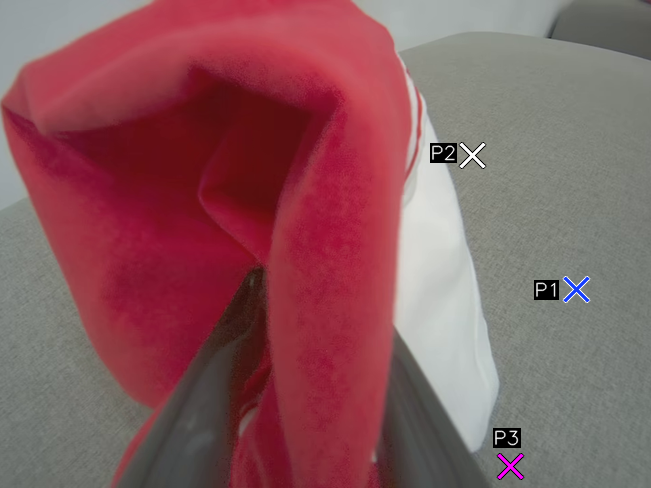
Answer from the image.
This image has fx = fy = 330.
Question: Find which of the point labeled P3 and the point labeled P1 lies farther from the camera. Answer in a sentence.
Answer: The point labeled P1 is the more distant one.

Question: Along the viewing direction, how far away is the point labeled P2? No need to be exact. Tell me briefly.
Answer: Roughly 27 cm from the viewpoint.

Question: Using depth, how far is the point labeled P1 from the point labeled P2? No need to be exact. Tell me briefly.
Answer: ~13 cm

